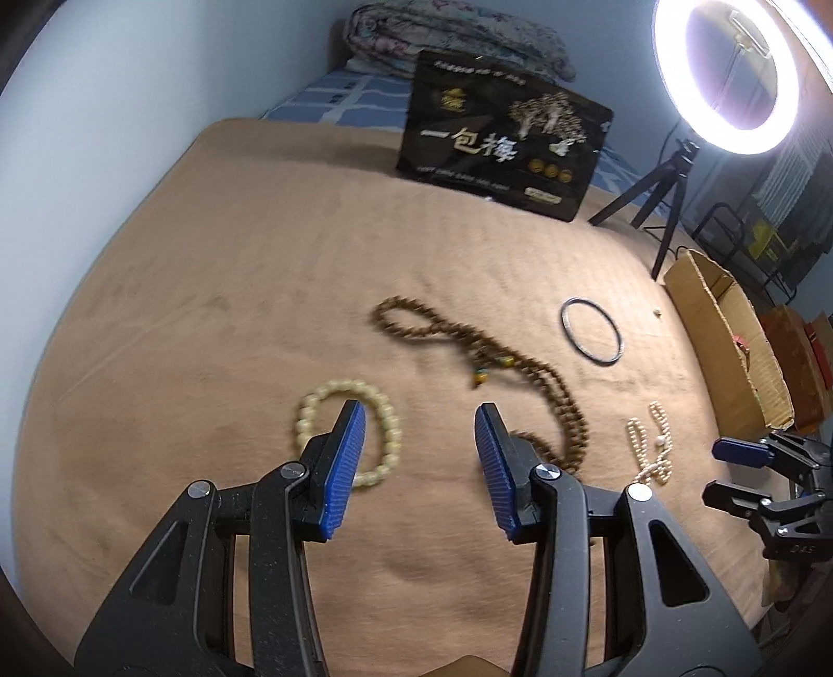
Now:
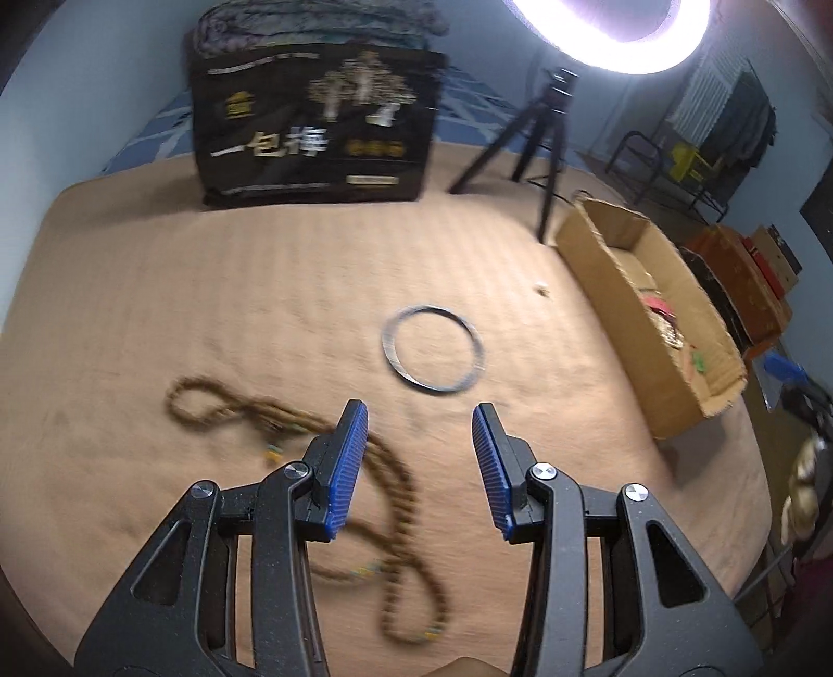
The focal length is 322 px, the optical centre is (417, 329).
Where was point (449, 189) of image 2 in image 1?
[589, 220]
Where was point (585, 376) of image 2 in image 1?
[683, 383]
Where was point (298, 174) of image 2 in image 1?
[485, 172]
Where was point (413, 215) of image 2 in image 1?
[569, 233]
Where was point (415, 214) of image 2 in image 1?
[571, 232]
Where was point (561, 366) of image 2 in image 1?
[669, 371]
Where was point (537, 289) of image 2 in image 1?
[654, 312]
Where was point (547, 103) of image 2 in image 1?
[674, 167]
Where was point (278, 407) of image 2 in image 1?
[486, 340]
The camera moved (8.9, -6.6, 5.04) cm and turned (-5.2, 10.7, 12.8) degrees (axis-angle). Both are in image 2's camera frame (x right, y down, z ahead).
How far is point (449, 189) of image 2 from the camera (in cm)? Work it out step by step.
Match in image 1: (589, 220)
Lens distortion: too large to triangulate
Depth: about 35.9 cm
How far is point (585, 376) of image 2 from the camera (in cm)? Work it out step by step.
Match in image 1: (683, 383)
Lens distortion: too large to triangulate
Depth: about 24.6 cm
